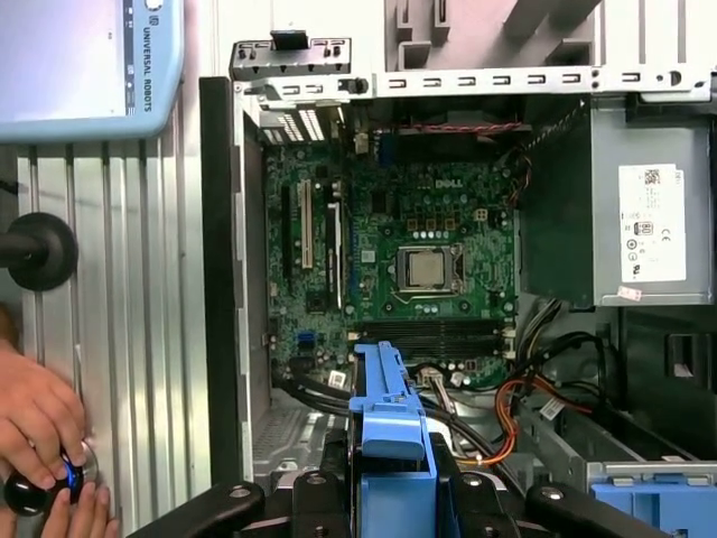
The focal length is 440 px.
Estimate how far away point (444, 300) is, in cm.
43.7
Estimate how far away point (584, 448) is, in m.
0.392
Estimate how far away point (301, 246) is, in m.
0.426
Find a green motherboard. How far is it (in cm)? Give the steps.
Location: (397, 252)
Opposite edges: (268, 257), (515, 273)
Size in the image = √((515 − 268)² + (273 − 257)²) = 248 px
Real size ≈ 24.4 cm
Depth = focal length × real size ÷ size in the image = 440 × 24.4 ÷ 248 = 43.3 cm
